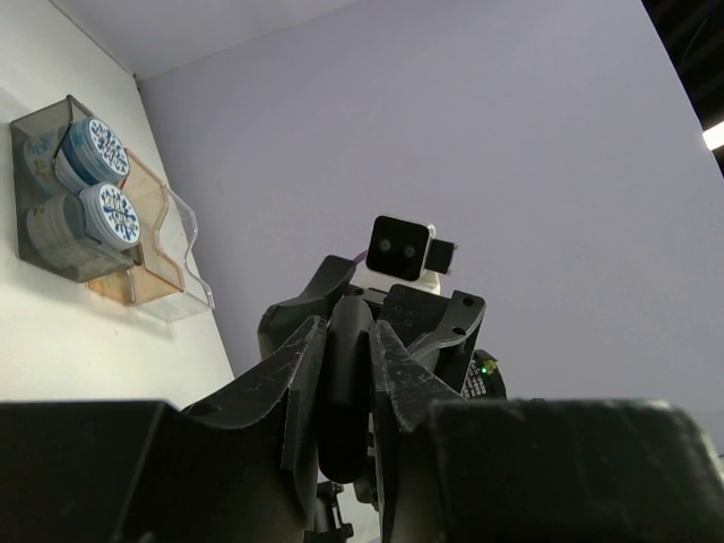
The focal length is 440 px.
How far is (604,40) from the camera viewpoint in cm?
80.4

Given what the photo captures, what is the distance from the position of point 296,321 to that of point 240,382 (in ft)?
0.381

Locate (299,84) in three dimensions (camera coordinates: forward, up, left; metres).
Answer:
(0.830, 0.364, 0.125)

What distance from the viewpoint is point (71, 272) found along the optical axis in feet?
1.350

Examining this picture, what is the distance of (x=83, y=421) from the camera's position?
34mm

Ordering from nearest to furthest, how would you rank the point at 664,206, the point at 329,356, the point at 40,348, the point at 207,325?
the point at 329,356 → the point at 40,348 → the point at 207,325 → the point at 664,206

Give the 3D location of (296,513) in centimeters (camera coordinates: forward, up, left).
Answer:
(7.1, -3.8, 1.1)

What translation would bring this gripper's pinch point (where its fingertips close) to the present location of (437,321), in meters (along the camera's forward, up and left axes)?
(0.108, -0.009, -0.048)

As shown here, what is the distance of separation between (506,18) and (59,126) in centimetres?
76.3

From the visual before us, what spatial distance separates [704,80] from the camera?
1700 millimetres

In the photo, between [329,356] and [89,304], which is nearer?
[329,356]

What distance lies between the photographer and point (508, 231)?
0.792m

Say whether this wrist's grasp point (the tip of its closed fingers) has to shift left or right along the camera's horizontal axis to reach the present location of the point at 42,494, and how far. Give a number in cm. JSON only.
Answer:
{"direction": "left", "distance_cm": 1.7}

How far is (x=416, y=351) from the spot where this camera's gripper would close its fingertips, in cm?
6.7

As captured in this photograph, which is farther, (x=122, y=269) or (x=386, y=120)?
(x=386, y=120)

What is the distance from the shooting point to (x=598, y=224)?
0.784m

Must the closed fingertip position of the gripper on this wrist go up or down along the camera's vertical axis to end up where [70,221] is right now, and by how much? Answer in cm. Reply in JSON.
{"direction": "up", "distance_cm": 6.5}

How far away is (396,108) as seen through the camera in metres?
0.817

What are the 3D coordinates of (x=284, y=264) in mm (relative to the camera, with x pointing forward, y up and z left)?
(811, 25, 148)

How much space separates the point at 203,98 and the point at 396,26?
1.284ft

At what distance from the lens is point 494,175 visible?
800mm

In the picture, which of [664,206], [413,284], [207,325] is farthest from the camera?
[664,206]

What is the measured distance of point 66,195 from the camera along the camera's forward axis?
389 mm

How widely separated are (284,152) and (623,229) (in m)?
0.630

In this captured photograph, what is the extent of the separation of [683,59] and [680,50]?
5.1 centimetres

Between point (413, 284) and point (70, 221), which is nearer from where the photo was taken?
point (413, 284)

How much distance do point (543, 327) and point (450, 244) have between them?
0.551 meters
